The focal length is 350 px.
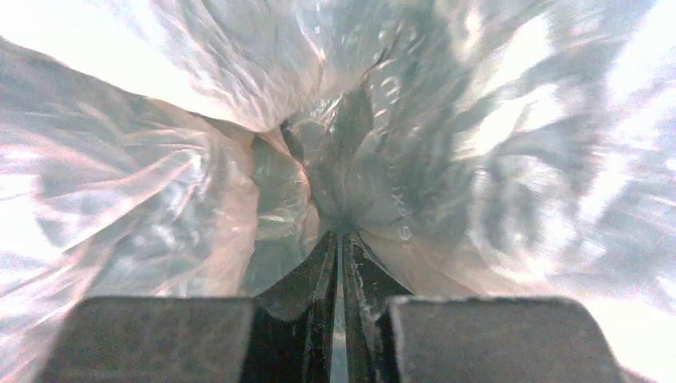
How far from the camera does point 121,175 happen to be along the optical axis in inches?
3.90

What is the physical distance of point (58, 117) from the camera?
0.284ft

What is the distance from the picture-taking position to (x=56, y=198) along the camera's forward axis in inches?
3.32

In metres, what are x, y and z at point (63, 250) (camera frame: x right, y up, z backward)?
(-0.069, -0.014, -0.085)

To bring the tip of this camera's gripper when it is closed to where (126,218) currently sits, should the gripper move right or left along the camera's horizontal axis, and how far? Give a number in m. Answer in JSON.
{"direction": "left", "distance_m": 0.061}

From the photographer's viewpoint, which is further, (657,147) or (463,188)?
(463,188)

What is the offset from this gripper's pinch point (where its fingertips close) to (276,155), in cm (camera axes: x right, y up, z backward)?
(-4.1, 4.4, -7.0)

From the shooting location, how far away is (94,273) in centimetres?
9.2

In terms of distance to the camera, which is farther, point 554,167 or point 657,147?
point 554,167

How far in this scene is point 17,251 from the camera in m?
0.077

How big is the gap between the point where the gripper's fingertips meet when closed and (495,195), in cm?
6.6

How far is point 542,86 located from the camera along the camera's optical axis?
8.5 centimetres

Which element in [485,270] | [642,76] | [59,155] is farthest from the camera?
[485,270]

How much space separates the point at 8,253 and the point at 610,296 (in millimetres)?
139

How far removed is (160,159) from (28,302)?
0.168 ft

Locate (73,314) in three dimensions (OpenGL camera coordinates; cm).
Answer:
(-2.6, -1.1, -3.3)

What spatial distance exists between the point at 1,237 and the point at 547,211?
0.432 ft

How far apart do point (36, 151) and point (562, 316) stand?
10.8 cm

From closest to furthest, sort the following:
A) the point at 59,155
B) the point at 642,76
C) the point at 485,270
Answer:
the point at 642,76, the point at 59,155, the point at 485,270

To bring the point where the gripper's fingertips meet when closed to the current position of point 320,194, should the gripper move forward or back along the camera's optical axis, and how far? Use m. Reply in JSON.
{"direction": "forward", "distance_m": 0.078}

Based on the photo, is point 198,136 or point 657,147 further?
point 198,136

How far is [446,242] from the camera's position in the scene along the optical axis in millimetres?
137

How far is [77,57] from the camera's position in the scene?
2.94 inches

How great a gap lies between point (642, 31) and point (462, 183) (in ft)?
0.215

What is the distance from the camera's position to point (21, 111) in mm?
79

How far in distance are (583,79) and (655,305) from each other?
0.170 feet

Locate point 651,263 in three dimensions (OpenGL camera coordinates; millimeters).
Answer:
(68, -15, -75)
